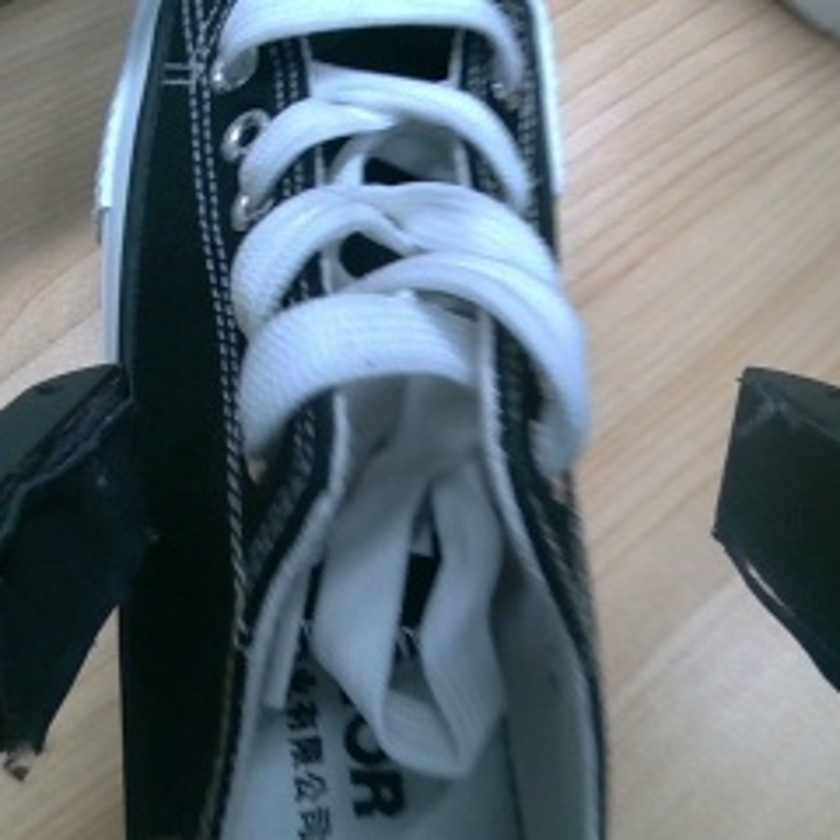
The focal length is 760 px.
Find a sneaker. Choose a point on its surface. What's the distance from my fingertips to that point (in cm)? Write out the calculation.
Where the fingertips would meet: pixel (454, 463), depth: about 11.2 cm
Sneaker: pixel (362, 701), depth: about 10.4 cm
Ahead = object depth - fingertip depth = 10.4 - 11.2 = -0.8 cm
Right of the fingertips: about -1.3 cm
Down from the fingertips: about 3.2 cm
Total distance = sqrt(ahead^2 + right^2 + down^2) = sqrt((-0.8)^2 + (-1.3)^2 + 3.2^2) = 3.5 cm
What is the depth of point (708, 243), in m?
0.19
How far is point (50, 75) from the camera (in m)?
0.17
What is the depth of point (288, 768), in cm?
10.6
